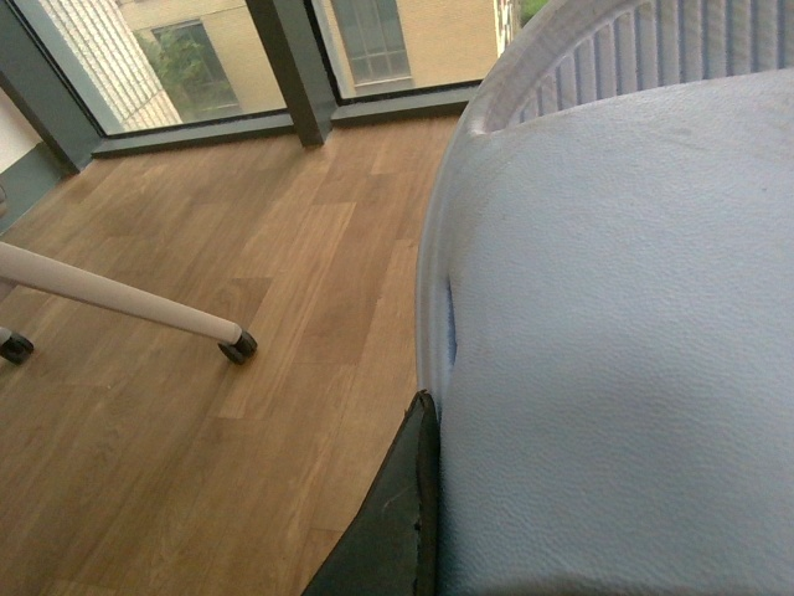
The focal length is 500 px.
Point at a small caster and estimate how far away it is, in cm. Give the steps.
Pixel: (238, 353)
Edges: (227, 357), (251, 336)
Size in pixels = √((251 − 227)² + (357 − 336)²) = 32 px
True size ≈ 5.0 cm
Depth = focal length × true size / size in pixels = 500 × 5.0 / 32 = 78.1 cm
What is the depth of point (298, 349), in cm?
79.2
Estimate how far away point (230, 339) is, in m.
0.77
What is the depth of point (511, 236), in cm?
8.0
